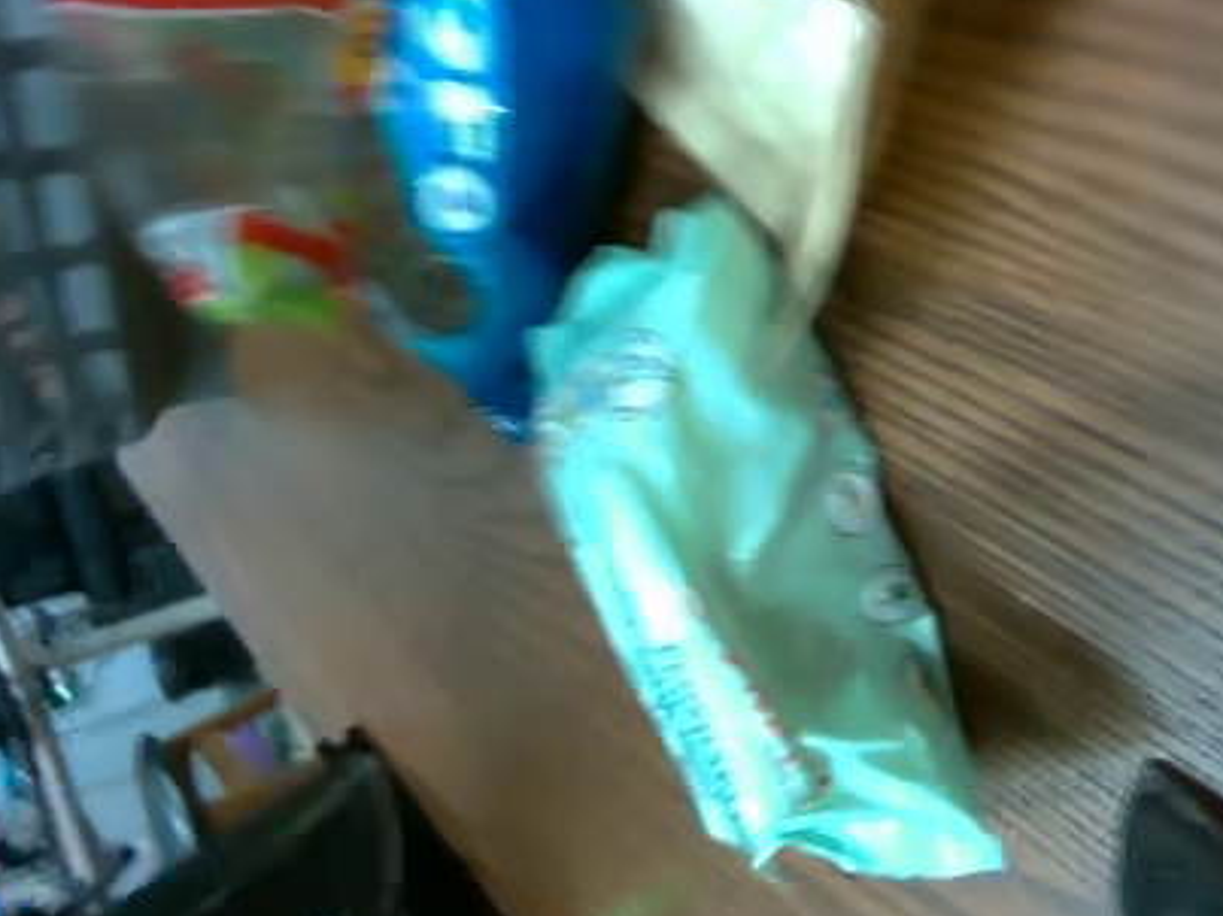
the green pouch seen at column 708, row 453 long side ... 0.116 metres.
the green pouch seen at column 708, row 453 span across ... 0.053 metres.
